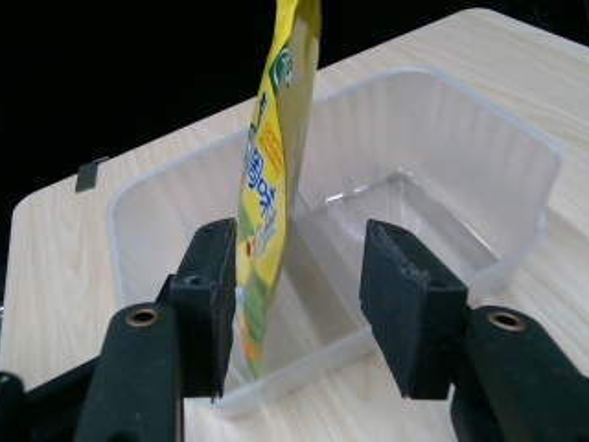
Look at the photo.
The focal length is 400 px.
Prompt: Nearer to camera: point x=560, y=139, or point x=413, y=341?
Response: Point x=413, y=341.

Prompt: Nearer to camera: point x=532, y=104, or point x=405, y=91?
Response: Point x=405, y=91.

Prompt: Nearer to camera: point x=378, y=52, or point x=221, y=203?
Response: Point x=221, y=203.

